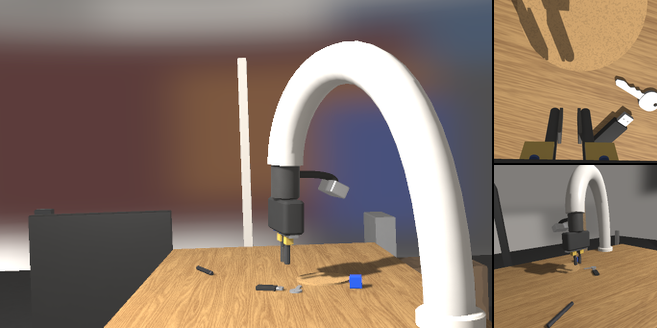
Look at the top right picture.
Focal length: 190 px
displacement to the coaster located at (x=581, y=30), fingertip origin, gripper axes
Answer in inches. Just the number. Positive means left and up and forward.
-0.4, 2.3, 1.3
Let me know the depth of the key located at (x=643, y=98). Answer in inches. Just the number.
7.2
Determine whether the USB stick located at (x=613, y=128) is positioned to the right of the gripper in the frame. (Y/N)
Y
For this image, determine the depth of the USB stick located at (x=613, y=128). Answer in inches. Just the number.
7.7
On which side, left or right, of the fingers is the key located at (x=643, y=98)?
right
